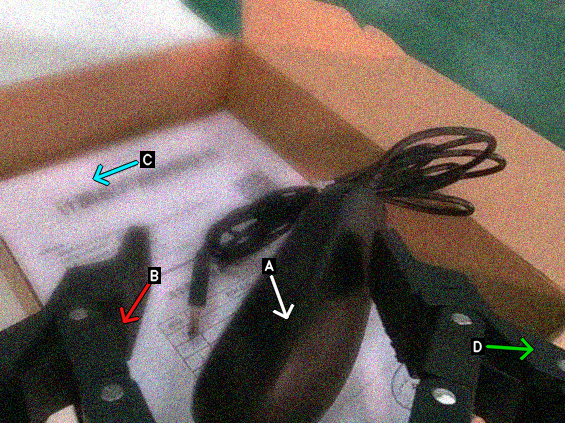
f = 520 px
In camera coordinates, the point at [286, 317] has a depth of 125 millimetres.
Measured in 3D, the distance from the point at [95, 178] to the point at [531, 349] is 216 millimetres.
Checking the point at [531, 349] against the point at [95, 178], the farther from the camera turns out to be the point at [95, 178].
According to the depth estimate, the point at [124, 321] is 117 millimetres from the camera.
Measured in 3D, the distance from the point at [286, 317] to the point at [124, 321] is 38 millimetres.
